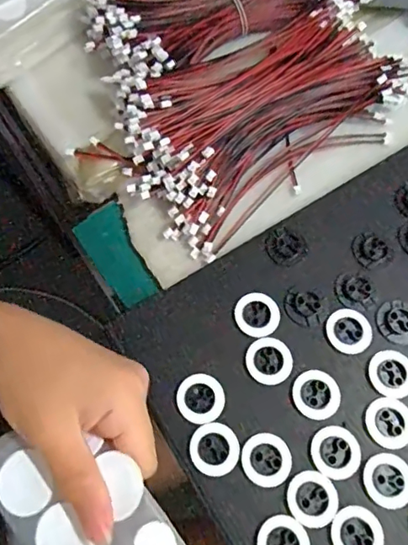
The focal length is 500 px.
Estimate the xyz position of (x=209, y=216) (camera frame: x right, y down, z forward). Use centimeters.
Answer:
(0.3, -3.9, 34.8)

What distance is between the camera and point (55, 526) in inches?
9.31

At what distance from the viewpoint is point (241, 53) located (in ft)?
1.27

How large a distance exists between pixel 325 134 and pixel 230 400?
0.21 meters

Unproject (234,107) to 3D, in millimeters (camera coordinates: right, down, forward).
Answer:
(22, -119, 356)

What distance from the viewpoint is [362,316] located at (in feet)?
1.10

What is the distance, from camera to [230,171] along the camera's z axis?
0.35 m

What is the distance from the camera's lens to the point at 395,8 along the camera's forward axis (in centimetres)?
41.7

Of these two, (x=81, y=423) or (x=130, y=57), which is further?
(x=130, y=57)

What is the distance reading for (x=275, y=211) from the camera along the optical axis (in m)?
0.36

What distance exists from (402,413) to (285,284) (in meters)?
0.10

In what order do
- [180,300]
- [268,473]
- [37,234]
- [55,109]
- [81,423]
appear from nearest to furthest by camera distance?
[81,423], [268,473], [180,300], [37,234], [55,109]

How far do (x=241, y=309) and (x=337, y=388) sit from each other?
75mm

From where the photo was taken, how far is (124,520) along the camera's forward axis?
0.758ft

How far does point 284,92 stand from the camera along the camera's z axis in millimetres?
364

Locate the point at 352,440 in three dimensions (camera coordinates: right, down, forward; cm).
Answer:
(8.8, 9.9, 30.9)

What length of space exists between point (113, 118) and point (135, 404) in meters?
0.23

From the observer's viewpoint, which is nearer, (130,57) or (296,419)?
(296,419)

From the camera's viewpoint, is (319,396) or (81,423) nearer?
(81,423)

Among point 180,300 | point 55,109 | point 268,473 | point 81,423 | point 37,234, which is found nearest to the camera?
point 81,423

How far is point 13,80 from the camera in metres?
0.39

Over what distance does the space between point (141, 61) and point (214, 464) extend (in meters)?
0.28

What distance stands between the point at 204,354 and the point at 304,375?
0.205 ft
